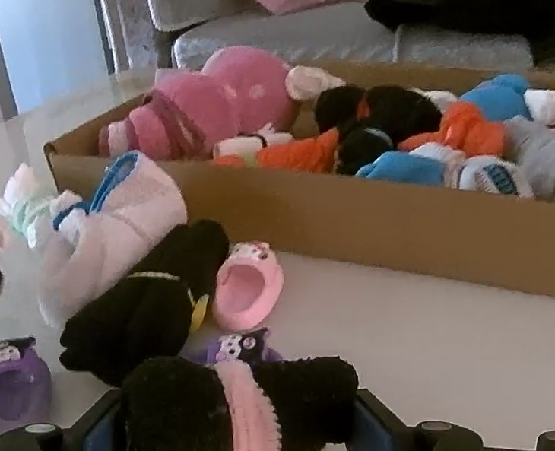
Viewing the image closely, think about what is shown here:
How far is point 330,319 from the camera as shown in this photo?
9.27 inches

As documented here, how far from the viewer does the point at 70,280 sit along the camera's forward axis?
22.3 cm

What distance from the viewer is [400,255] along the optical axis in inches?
9.90

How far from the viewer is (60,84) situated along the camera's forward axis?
7.564 feet

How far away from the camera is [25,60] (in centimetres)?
232.9

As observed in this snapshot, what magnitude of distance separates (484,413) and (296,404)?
96 millimetres

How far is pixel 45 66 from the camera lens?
2.298 meters

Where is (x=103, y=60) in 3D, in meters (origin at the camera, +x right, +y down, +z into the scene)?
(-0.698, -0.685, 2.169)

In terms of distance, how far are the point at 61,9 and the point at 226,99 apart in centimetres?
213.6

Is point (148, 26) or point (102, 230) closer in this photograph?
point (102, 230)

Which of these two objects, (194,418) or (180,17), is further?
(180,17)

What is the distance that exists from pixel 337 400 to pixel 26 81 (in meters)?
2.647

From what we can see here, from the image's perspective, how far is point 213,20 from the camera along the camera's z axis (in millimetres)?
1530

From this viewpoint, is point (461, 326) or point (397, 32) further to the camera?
point (397, 32)

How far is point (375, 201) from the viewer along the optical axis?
23.8 cm

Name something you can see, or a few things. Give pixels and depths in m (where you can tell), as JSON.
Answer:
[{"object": "squashy black sock", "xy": [228, 429], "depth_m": 0.109}, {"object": "cardboard box", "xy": [363, 239], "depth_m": 0.255}, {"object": "sofa", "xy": [318, 4]}]

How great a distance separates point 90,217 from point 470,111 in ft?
0.677

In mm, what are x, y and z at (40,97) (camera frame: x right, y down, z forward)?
(-1069, -601, 2381)
